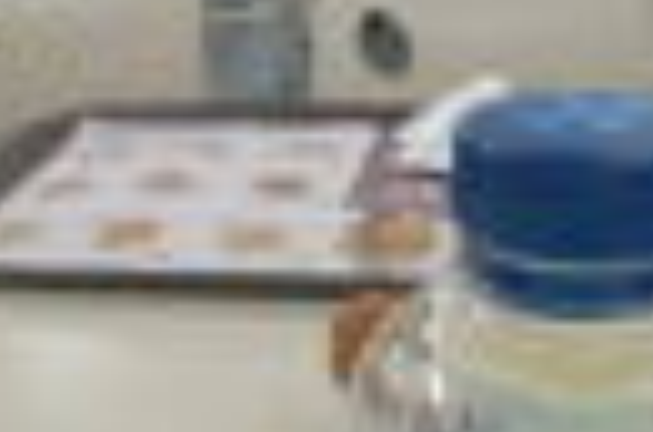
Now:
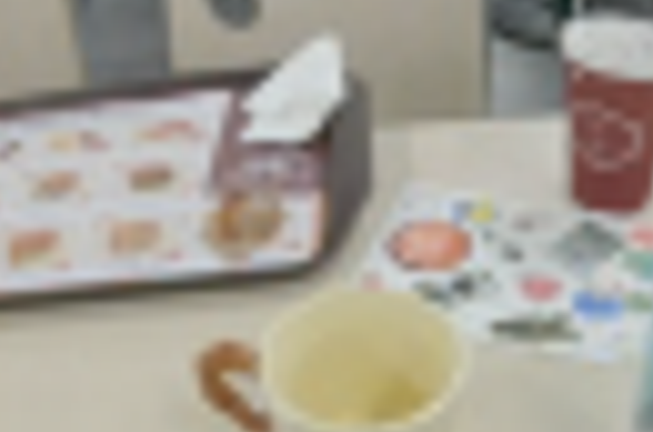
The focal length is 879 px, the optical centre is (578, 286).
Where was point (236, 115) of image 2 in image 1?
[384, 143]
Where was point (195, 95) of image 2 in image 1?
[337, 125]
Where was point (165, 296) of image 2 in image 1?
[289, 297]
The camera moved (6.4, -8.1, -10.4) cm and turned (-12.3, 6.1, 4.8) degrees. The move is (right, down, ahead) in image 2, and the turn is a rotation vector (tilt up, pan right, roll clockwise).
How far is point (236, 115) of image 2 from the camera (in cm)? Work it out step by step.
Match in image 1: (384, 143)
Lens distortion: too large to triangulate
Depth by eye ~ 70.6 cm
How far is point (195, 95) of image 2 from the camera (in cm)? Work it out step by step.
Match in image 1: (337, 125)
Lens distortion: too large to triangulate
Depth by eye ~ 73.2 cm
